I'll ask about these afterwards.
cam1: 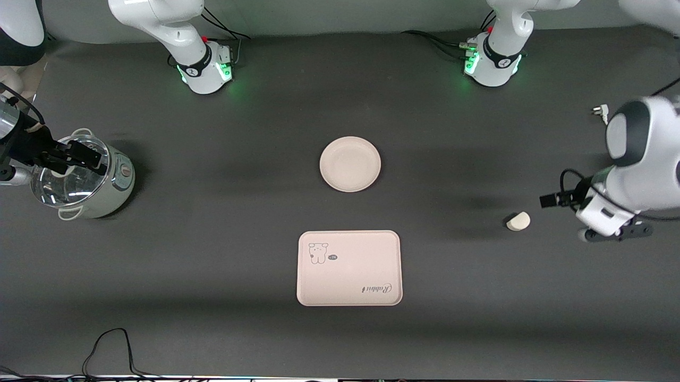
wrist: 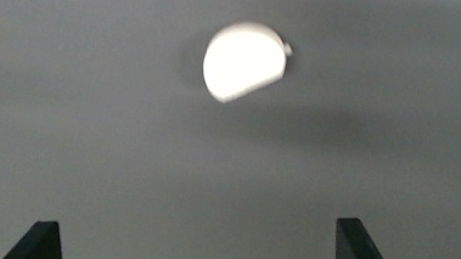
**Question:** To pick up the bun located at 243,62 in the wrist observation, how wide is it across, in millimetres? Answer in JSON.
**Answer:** {"value_mm": 66}

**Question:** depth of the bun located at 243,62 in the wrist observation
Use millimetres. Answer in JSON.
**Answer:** {"value_mm": 356}

